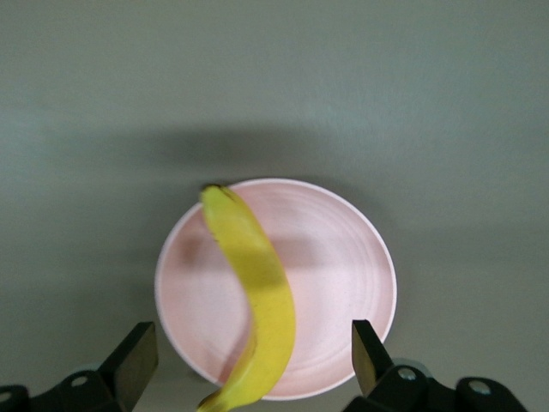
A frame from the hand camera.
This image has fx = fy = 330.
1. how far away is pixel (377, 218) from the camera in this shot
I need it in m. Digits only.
0.282
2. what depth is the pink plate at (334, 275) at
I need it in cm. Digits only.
28.4
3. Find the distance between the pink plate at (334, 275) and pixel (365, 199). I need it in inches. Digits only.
2.7
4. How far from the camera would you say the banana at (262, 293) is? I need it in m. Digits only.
0.254
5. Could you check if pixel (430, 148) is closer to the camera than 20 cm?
Nope.
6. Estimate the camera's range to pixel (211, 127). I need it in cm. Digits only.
27.0
